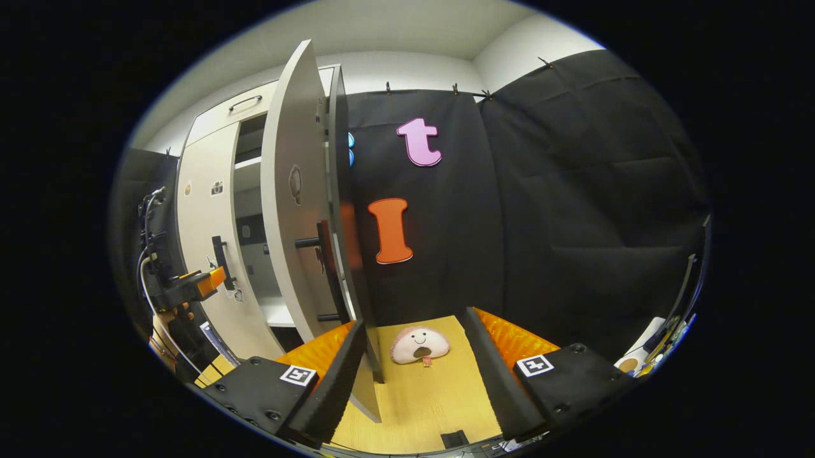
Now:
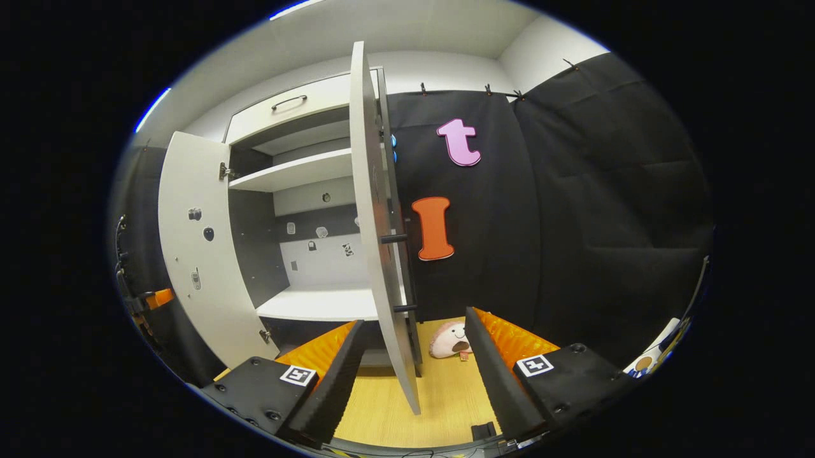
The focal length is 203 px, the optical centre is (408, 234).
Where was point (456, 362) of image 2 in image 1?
[419, 368]
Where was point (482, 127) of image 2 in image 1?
[444, 126]
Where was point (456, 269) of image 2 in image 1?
[415, 272]
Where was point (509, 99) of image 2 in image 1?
[476, 99]
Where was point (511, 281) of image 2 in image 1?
[474, 283]
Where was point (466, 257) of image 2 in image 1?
[425, 260]
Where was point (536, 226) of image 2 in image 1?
[499, 227]
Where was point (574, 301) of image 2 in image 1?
[542, 302]
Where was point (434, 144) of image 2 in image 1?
[393, 144]
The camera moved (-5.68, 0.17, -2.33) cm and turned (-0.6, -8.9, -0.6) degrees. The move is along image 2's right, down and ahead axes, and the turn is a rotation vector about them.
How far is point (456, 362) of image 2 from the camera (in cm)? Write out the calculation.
Same point in image 1: (419, 368)
Lens distortion: too large to triangulate
Estimated depth ≈ 63.0 cm
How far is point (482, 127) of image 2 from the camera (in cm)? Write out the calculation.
Same point in image 1: (444, 126)
Lens distortion: too large to triangulate
Estimated depth ≈ 92.3 cm
